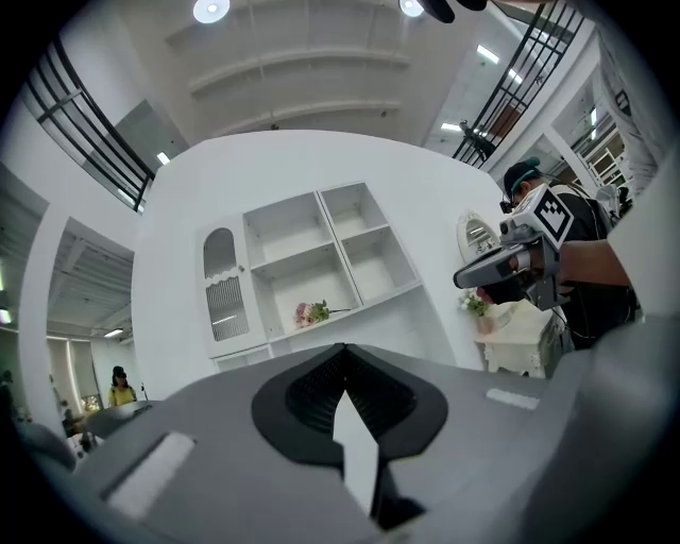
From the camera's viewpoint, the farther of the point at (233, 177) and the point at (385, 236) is the point at (233, 177).
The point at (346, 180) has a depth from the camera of 43.6 in.
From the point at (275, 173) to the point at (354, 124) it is 144.9 in.
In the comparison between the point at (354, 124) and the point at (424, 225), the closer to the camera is the point at (424, 225).
